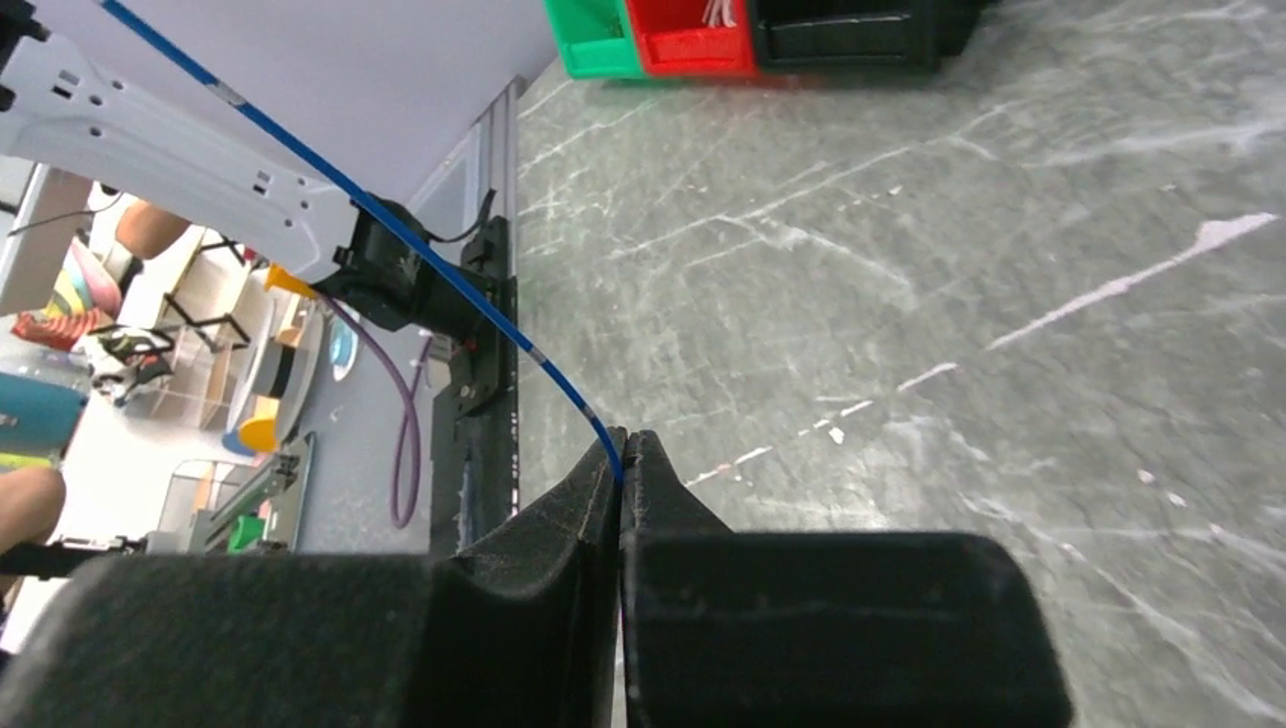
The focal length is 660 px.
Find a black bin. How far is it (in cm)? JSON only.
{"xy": [810, 34], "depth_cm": 35.5}
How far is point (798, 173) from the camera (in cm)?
38.8
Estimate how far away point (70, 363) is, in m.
2.443
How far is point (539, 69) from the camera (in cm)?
73.3
